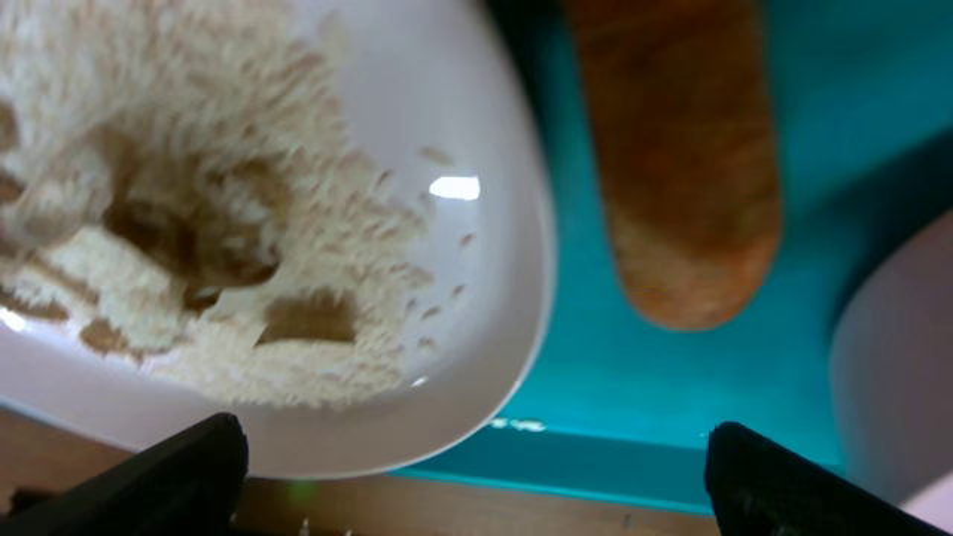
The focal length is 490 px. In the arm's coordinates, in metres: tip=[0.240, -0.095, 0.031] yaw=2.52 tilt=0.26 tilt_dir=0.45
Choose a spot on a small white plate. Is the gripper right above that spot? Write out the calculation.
Small white plate: at (428, 91)
Where the gripper would land: (490, 328)
Offset right in the image ~ -0.014 m
Offset up in the image ~ 0.057 m
Image right, in the arm's axes = (cos(yaw), sin(yaw)) = (cos(2.52), sin(2.52)) = (-0.813, 0.582)
Image up, in the arm's axes = (-sin(yaw), cos(yaw)) = (-0.582, -0.813)
Move = offset right * image right + offset up * image up = -0.014 * (-0.813, 0.582) + 0.057 * (-0.582, -0.813) = (-0.022, -0.054) m
Target = tip + move = (0.240, -0.095) + (-0.022, -0.054) = (0.218, -0.149) m
Length of the move = sqrt((-0.022)**2 + (-0.054)**2) = 0.058 m
Lined up (within 0.02 m)? 0.058 >= 0.02, so no
